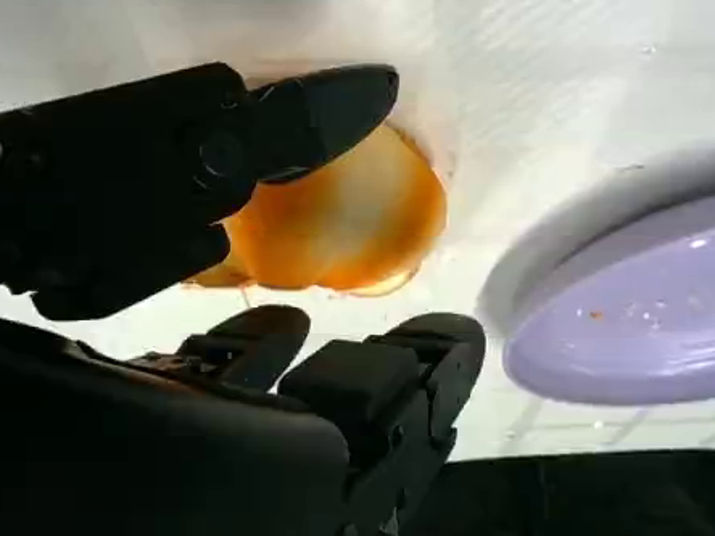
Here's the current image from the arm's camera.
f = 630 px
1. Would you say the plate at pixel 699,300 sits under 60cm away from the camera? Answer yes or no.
yes
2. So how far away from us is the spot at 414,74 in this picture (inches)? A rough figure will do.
7in
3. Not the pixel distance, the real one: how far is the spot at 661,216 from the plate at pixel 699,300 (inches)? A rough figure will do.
4in
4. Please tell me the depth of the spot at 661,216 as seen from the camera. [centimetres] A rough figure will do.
23cm
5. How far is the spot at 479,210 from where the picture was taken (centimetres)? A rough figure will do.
24cm
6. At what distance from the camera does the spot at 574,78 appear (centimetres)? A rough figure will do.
19cm
